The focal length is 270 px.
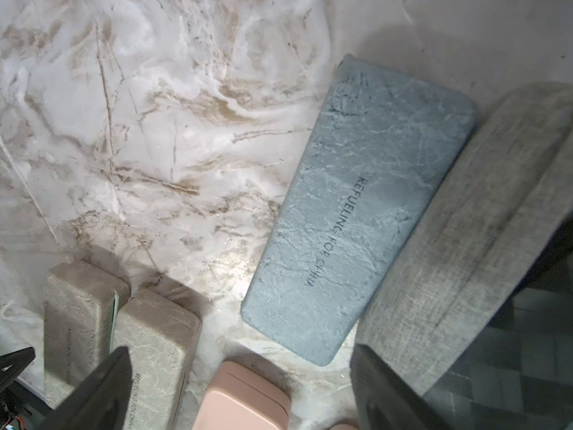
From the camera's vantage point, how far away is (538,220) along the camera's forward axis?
0.378 feet

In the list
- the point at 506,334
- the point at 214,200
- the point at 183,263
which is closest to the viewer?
the point at 506,334

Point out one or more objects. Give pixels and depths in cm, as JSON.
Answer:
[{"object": "blue-grey case", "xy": [364, 209], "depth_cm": 14.9}]

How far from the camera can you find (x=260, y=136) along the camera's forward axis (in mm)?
180

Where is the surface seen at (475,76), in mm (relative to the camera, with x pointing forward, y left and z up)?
(156, -95, 67)

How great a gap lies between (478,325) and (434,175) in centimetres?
6.2

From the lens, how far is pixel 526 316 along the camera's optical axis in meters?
0.15

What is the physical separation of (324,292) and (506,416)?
0.341 feet

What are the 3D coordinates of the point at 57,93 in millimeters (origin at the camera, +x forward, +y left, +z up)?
(197, 190, 95)

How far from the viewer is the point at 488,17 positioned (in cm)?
14.9

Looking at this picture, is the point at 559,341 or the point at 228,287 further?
the point at 228,287

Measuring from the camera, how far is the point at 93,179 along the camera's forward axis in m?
0.21

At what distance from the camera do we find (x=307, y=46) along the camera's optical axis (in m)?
0.16

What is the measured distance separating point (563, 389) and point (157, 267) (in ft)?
0.83

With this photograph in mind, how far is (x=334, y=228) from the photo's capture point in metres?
0.15

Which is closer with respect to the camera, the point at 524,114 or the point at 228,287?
the point at 524,114

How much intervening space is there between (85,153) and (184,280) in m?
0.13

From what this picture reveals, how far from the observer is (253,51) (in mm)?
167
